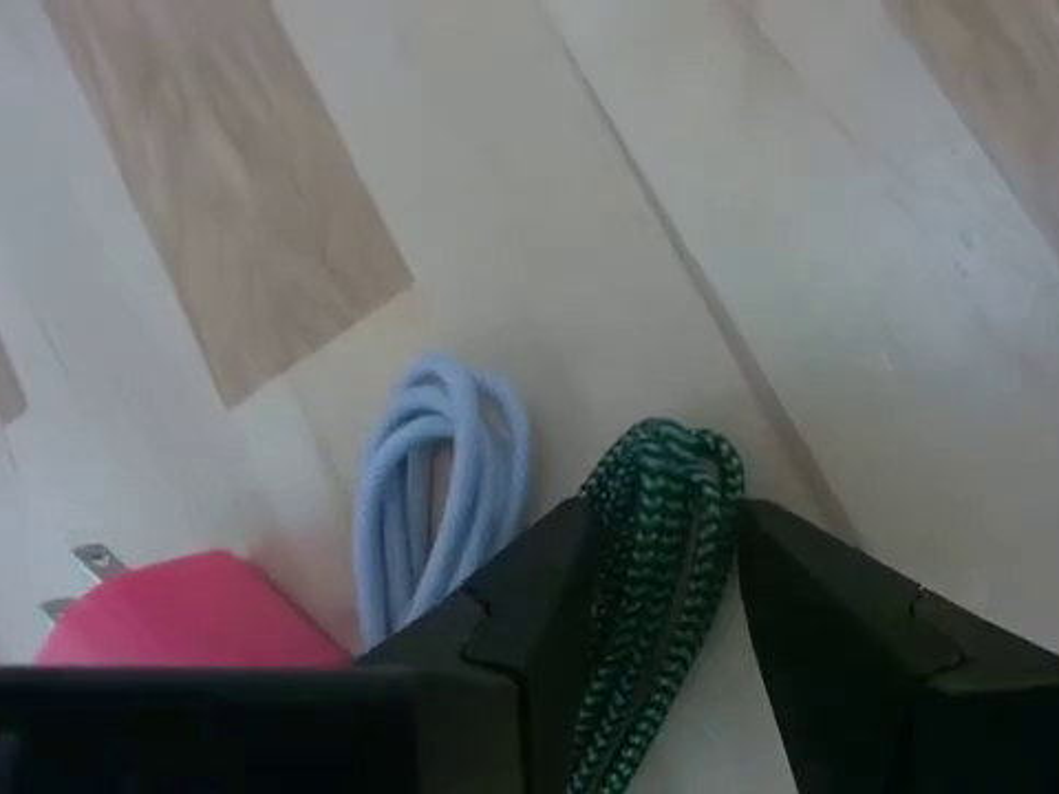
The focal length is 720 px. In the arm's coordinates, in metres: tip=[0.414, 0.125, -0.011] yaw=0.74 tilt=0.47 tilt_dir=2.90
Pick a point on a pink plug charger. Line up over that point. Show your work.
Pink plug charger: at (190, 614)
Where the gripper would land: (668, 523)
Error right in the picture: about -0.066 m
Error up in the picture: about -0.013 m
Picture right, in the arm's axes = (cos(yaw), sin(yaw)) = (cos(0.74), sin(0.74)) = (0.738, 0.674)
Picture up, in the arm's axes = (-sin(yaw), cos(yaw)) = (-0.674, 0.738)
Move = error right * picture right + error up * picture up = -0.066 * (0.738, 0.674) + (-0.013) * (-0.674, 0.738) = (-0.040, -0.054) m
Target = tip + move = (0.414, 0.125) + (-0.040, -0.054) = (0.374, 0.071) m
Distance to move = sqrt((-0.040)^2 + (-0.054)^2) = 0.067 m
Lined up before the move (within 0.02 m)? 0.067 >= 0.02, so no
